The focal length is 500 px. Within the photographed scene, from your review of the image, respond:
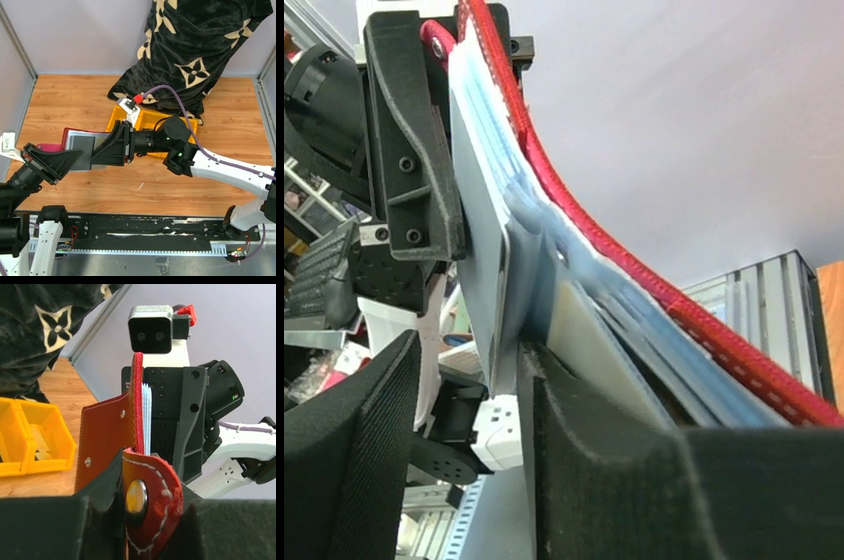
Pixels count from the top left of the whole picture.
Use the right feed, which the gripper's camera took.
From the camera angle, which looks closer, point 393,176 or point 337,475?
point 337,475

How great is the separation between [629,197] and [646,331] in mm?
593

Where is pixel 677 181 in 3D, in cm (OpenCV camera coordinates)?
(13.6, -12.1, 63.9)

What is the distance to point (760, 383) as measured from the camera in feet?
0.291

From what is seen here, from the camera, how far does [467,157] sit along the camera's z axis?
119 mm

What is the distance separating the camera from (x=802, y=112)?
553 millimetres

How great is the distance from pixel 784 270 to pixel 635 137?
250mm

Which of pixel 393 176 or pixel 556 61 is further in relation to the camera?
pixel 556 61

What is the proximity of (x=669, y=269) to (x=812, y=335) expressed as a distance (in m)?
0.210

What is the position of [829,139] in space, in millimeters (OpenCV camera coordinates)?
(273, -147, 566)

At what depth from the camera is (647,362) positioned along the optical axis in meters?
0.091

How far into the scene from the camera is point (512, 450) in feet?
1.535

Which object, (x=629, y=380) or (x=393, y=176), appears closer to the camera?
(x=629, y=380)

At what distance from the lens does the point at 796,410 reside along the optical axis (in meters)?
0.086

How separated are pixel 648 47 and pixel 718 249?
28.1 cm

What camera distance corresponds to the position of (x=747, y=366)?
3.44 inches

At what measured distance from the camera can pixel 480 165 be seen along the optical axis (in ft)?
0.344
